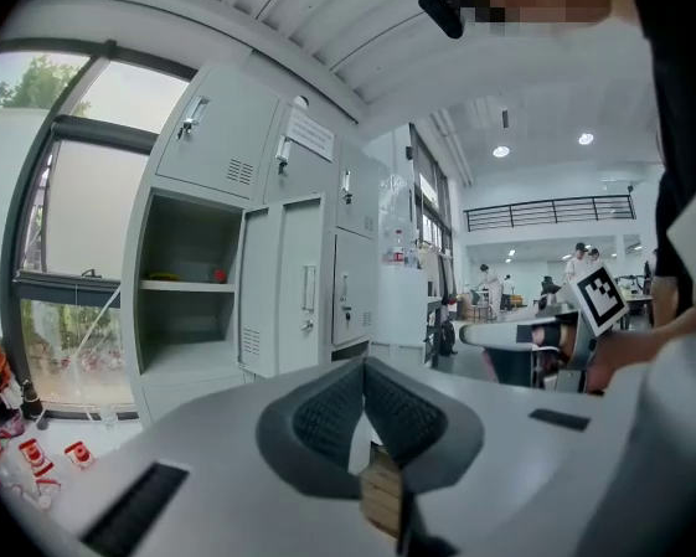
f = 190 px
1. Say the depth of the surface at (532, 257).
The camera is 4.06 m from the surface at (532, 257).
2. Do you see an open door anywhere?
Yes.
